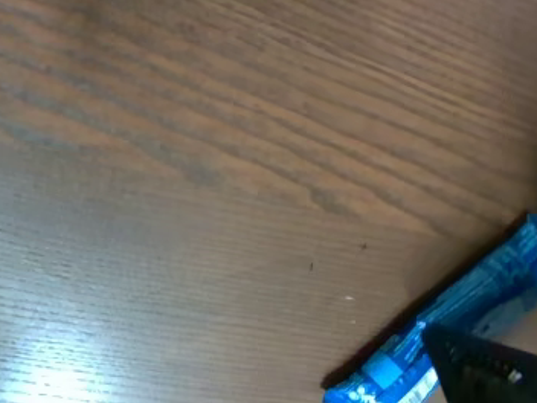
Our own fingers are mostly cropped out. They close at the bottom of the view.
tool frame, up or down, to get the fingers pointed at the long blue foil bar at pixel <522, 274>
Down

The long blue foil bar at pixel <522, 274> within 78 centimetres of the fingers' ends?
Yes

